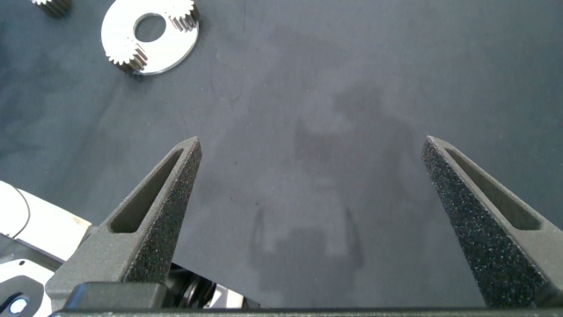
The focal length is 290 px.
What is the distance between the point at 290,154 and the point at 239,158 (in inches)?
2.55

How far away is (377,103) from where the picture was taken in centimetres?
36.7

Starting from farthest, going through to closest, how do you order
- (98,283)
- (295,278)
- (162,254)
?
(295,278) → (162,254) → (98,283)

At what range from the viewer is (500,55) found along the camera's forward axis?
37.2 cm

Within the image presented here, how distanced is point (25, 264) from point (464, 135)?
604 millimetres

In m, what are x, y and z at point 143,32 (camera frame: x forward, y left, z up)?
(0.404, 0.202, 0.181)

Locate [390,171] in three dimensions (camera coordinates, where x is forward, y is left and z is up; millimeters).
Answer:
(349, -128, -15)

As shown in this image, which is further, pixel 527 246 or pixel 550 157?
pixel 550 157

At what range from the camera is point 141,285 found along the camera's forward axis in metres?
0.061

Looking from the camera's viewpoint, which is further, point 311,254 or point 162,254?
point 311,254

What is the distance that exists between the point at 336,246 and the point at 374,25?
29.8cm

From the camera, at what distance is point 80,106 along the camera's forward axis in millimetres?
390

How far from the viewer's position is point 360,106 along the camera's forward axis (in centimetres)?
36.7

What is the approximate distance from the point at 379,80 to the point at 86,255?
37.1 cm

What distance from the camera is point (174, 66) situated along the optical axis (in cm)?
39.3

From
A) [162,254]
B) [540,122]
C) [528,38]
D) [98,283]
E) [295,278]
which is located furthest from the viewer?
[528,38]

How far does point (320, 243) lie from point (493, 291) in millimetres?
264

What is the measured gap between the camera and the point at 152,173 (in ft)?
0.328

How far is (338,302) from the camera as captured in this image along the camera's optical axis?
0.323m

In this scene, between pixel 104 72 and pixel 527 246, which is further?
pixel 104 72

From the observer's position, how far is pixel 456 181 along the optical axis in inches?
3.92

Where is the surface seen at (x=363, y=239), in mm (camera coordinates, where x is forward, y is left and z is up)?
(335, -92, -95)

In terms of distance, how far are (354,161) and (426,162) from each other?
23.0cm
